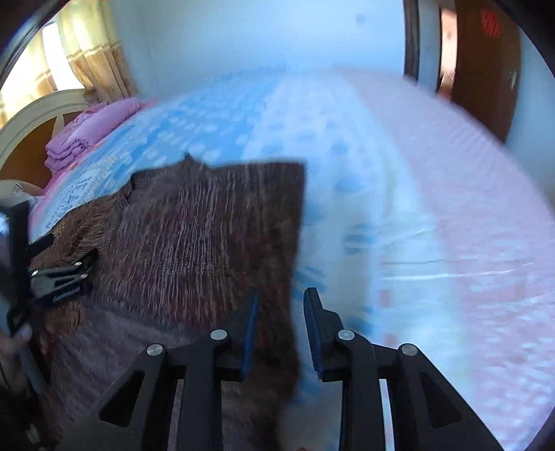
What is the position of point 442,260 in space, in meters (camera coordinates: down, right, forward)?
(0.018, 0.137, 0.140)

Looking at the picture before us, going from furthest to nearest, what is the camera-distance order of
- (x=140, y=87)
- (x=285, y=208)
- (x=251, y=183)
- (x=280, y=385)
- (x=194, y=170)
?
(x=140, y=87)
(x=194, y=170)
(x=251, y=183)
(x=285, y=208)
(x=280, y=385)

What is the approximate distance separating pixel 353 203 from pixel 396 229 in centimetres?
4.7

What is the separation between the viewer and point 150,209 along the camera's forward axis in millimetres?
211

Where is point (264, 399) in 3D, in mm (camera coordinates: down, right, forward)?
(93, -9, 97)

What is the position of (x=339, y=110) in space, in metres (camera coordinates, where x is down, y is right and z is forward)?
(-0.242, 0.113, 0.341)

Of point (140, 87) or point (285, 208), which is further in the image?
point (140, 87)

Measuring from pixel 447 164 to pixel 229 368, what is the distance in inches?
13.19

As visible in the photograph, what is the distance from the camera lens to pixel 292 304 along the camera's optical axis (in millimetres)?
133

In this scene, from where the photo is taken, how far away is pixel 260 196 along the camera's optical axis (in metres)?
0.194

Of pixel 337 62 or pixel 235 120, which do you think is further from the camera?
pixel 337 62

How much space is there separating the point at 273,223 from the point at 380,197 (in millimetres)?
108

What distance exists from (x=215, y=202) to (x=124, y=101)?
1.294 meters

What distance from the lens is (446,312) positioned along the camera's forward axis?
11.4 cm

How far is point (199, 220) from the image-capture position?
0.189m

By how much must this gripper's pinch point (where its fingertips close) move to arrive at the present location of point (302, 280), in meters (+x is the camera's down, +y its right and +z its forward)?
(-0.007, 0.015, 0.016)

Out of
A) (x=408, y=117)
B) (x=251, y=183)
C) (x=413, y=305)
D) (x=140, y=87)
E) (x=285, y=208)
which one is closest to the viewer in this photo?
(x=413, y=305)

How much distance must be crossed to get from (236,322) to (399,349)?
0.218 feet

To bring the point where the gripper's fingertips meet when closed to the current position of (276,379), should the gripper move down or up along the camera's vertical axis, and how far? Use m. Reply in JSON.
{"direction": "down", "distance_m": 0.046}

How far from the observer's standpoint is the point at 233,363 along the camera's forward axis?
0.064m

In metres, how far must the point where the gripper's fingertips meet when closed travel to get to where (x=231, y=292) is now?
0.037

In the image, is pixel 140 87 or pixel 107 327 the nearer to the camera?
pixel 107 327

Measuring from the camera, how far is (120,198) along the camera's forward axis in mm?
256

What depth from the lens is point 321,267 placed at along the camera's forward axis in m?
0.153

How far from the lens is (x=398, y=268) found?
143 mm

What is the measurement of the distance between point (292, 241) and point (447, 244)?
0.142m

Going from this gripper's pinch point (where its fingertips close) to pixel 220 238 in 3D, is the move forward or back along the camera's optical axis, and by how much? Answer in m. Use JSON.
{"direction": "forward", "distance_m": 0.044}
